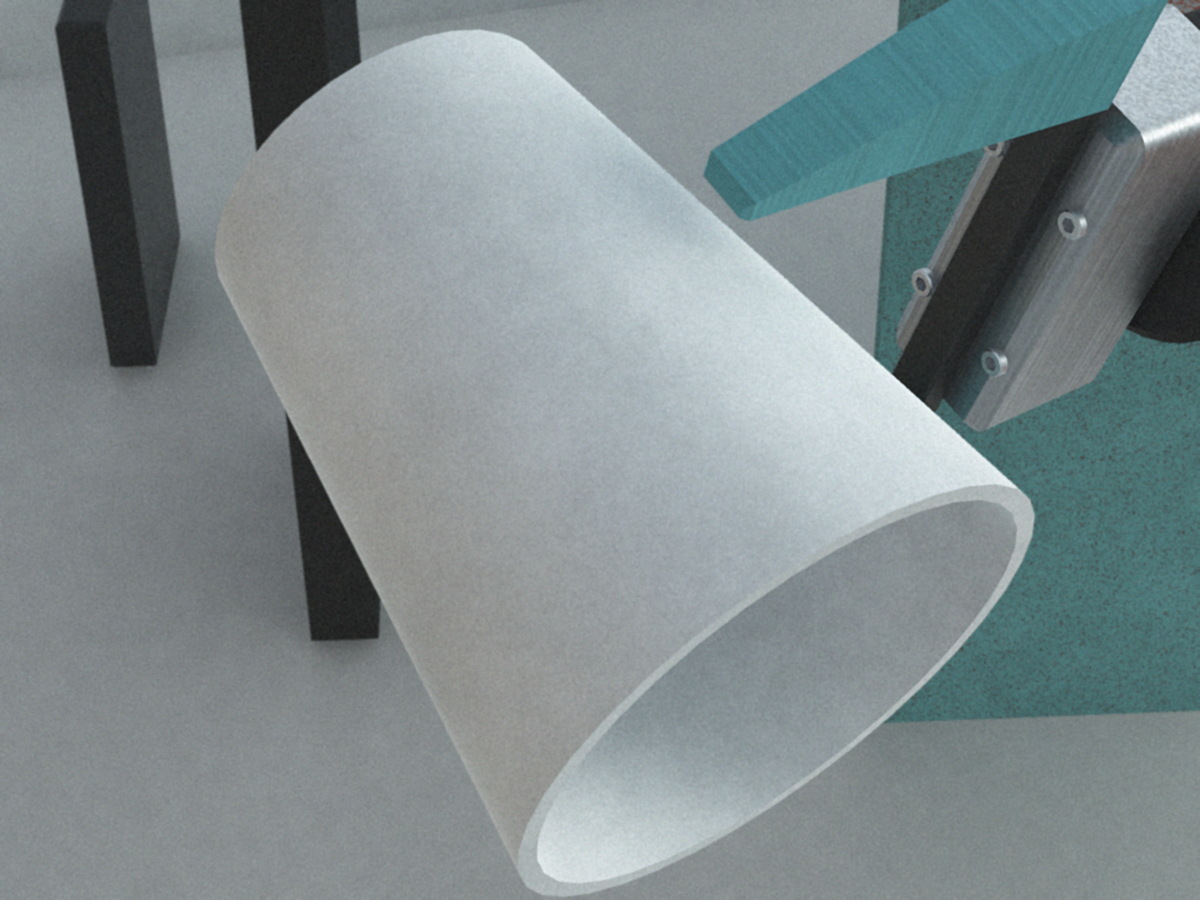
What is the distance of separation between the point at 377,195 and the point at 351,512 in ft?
0.144

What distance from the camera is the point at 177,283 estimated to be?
241.2cm

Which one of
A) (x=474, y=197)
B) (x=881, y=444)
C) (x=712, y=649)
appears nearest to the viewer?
(x=881, y=444)

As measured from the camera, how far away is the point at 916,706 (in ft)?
6.141

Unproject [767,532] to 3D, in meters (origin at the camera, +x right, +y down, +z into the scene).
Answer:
(0.020, 0.010, 0.284)

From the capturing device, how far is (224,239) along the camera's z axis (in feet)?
1.129

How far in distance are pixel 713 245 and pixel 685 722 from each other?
3.09 inches

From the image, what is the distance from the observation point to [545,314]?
12.08 inches

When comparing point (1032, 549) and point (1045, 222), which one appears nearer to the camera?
point (1045, 222)

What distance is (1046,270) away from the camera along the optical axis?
0.376 m

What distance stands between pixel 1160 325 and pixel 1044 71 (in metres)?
0.092

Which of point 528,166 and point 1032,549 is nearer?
point 528,166

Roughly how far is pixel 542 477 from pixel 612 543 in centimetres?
1.4

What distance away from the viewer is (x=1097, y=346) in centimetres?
40.6

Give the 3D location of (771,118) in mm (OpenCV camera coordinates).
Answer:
(23, -45, 316)

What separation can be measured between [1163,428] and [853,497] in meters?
1.478

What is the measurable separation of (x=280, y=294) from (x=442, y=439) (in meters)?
0.041

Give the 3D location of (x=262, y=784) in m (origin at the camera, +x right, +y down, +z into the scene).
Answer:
(-0.263, 0.261, 1.833)

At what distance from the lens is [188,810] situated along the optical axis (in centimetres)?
181.2

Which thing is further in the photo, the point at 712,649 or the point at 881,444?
the point at 712,649

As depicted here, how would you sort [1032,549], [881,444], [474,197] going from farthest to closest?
[1032,549] > [474,197] > [881,444]

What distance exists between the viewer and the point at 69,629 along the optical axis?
1983 mm

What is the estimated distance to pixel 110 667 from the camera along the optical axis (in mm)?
1944
